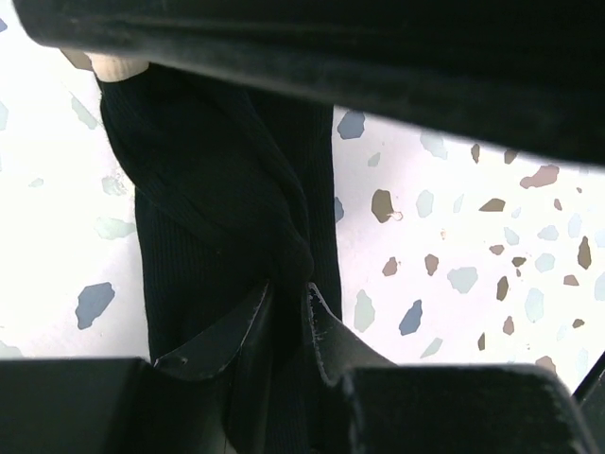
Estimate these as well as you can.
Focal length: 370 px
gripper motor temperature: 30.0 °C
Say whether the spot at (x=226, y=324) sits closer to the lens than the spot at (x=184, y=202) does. yes
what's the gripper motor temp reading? The gripper motor temperature reads 30.0 °C.
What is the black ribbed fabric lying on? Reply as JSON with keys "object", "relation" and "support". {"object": "black ribbed fabric", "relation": "on", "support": "white speckled surface"}
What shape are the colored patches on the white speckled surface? They're irregular, angular chips with uneven edges.
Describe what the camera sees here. A close-up of black gripper fingers at a bunched piece of black ribbed fabric on a white terrazzo-style surface with grey, brown and pale green chips, with a dark, blurred part across the top.
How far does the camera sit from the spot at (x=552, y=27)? ~2.9 cm
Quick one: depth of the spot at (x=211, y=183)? ~13.5 cm
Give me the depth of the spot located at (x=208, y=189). ~13.5 cm
